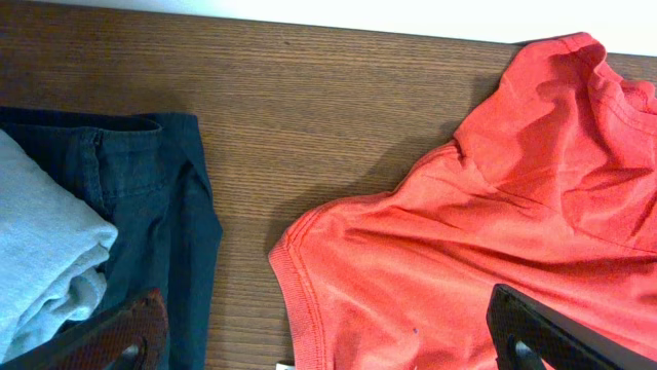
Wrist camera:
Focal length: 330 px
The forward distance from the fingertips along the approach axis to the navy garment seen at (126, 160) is 10 cm.
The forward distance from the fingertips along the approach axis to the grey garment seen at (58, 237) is 6 cm.
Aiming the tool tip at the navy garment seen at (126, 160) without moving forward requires 11 cm to the left and 0 cm up.
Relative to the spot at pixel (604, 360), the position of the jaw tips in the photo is higher.
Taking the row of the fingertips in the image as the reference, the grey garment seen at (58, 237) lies above it.
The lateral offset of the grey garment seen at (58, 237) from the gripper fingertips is 13 cm to the left.
